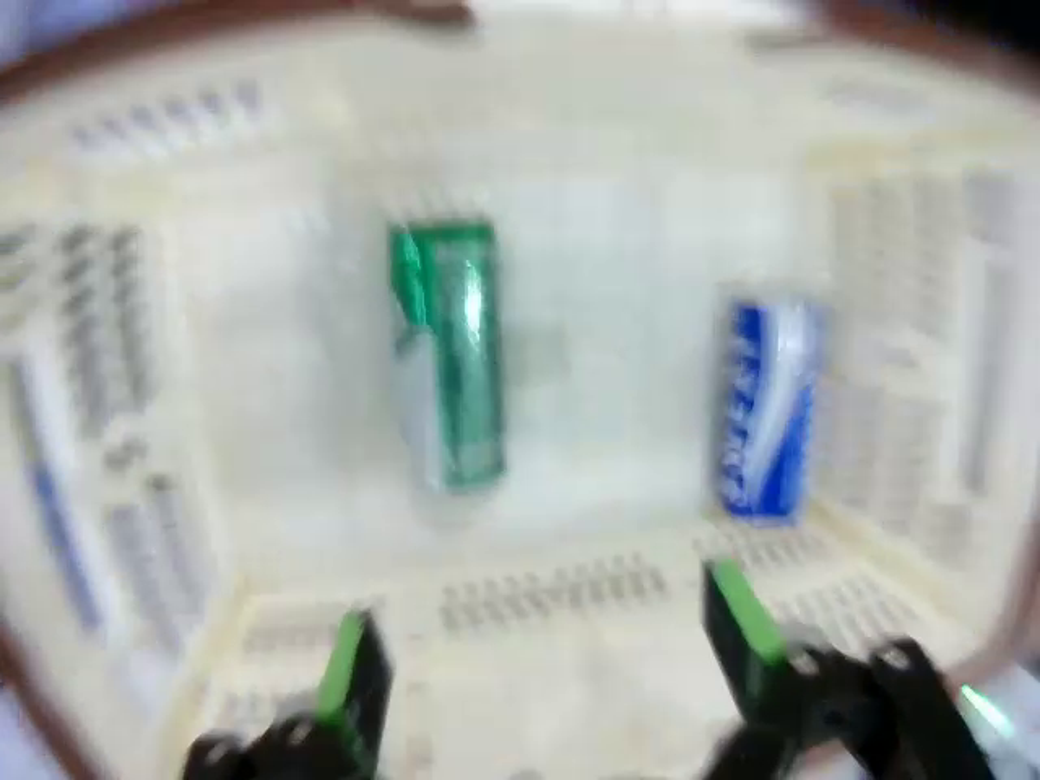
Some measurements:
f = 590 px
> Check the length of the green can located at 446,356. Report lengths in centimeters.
Approx. 12.7 cm
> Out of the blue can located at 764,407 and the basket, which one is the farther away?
The blue can
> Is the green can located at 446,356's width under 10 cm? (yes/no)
Yes
